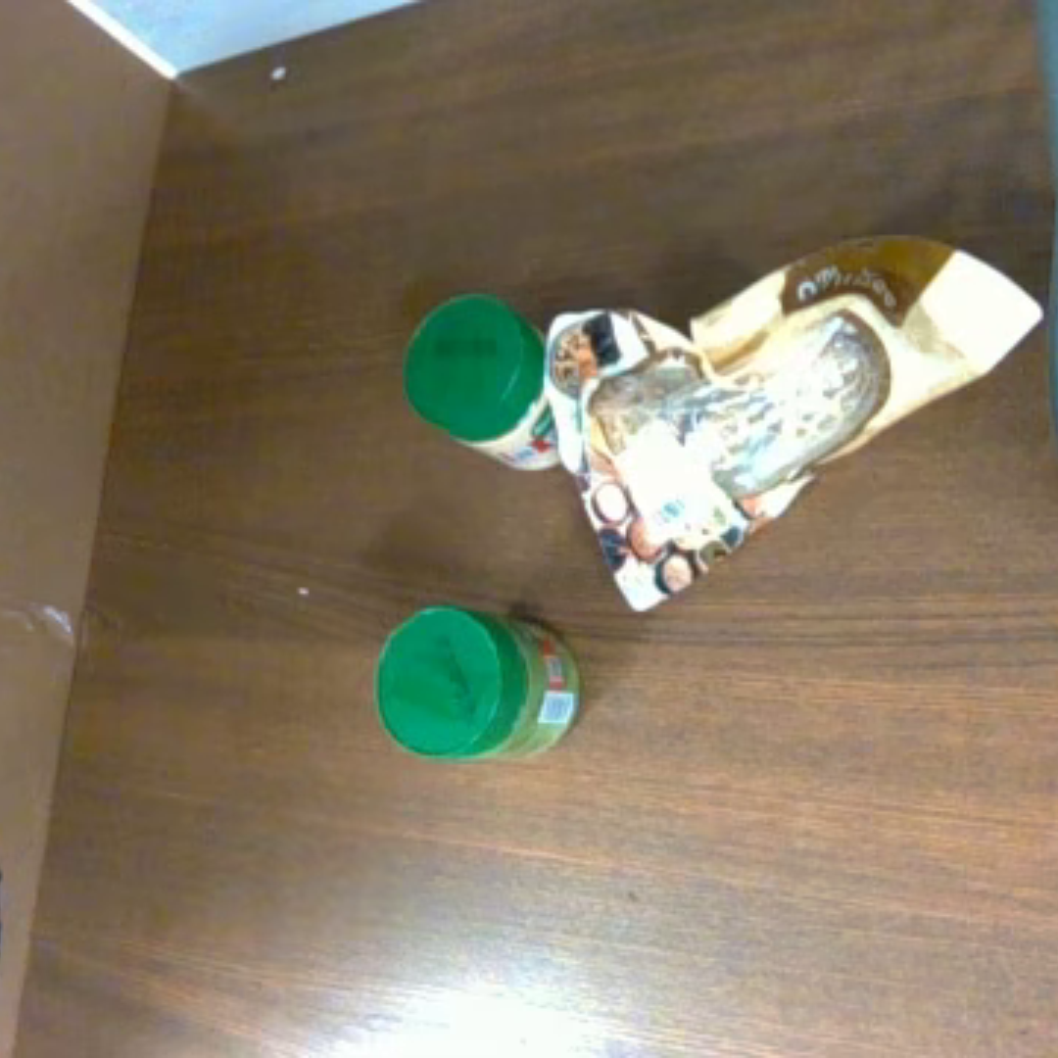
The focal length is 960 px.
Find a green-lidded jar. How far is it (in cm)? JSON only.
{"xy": [477, 674], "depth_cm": 41.1}
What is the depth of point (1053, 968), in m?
0.372
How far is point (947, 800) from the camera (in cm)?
39.9
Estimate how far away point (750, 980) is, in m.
0.419
